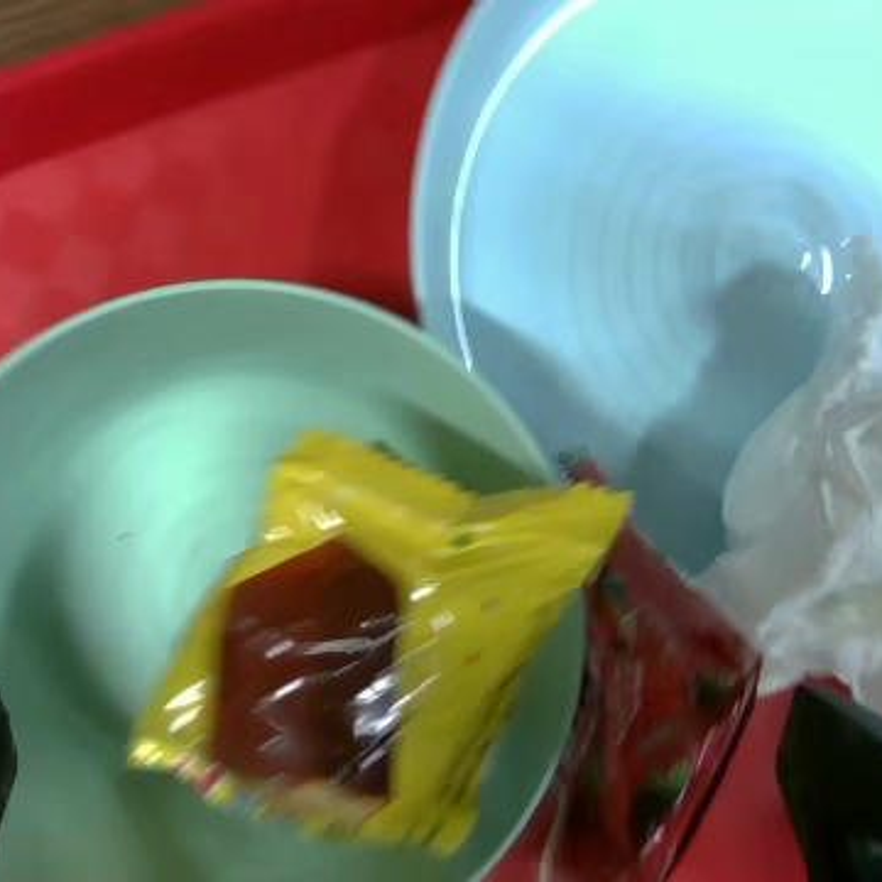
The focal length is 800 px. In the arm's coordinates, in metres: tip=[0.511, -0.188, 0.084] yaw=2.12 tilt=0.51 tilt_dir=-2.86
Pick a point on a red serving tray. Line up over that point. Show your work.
Red serving tray: pixel (182, 155)
Where the gripper would land: (376, 681)
Gap right in the picture ≈ -0.037 m
Gap up in the picture ≈ 0.101 m
Picture right, in the arm's axes = (cos(yaw), sin(yaw)) = (cos(2.12), sin(2.12)) = (-0.522, 0.853)
Picture up, in the arm's axes = (-sin(yaw), cos(yaw)) = (-0.853, -0.522)
Move = gap right * picture right + gap up * picture up = -0.037 * (-0.522, 0.853) + 0.101 * (-0.853, -0.522) = (-0.067, -0.084) m
Goal = tip + move = (0.511, -0.188) + (-0.067, -0.084) = (0.444, -0.272) m
Distance to move = sqrt((-0.067)^2 + (-0.084)^2) = 0.107 m
Already lined up (within 0.02 m)? 0.107 >= 0.02, so no
